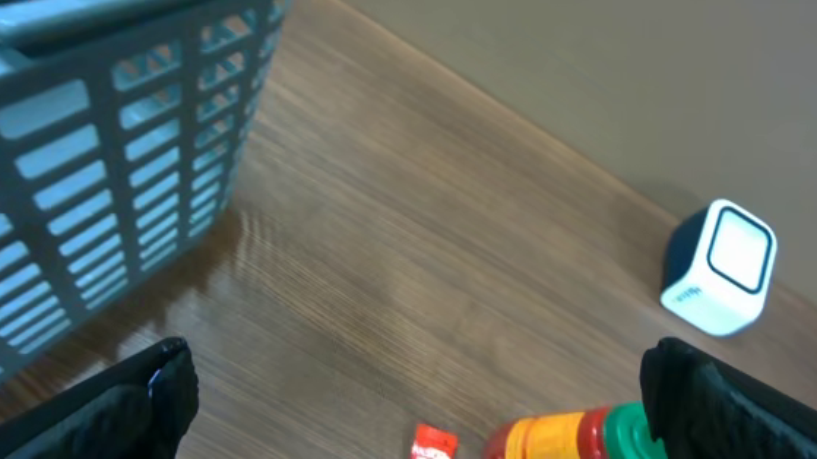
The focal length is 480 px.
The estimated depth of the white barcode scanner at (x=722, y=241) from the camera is 0.514m.
